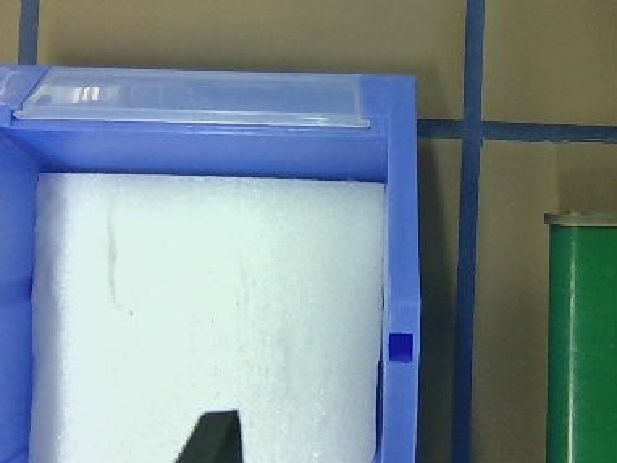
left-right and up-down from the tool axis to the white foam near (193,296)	left by 11.9 cm, down by 3.4 cm
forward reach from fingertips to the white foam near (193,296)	20.5 cm
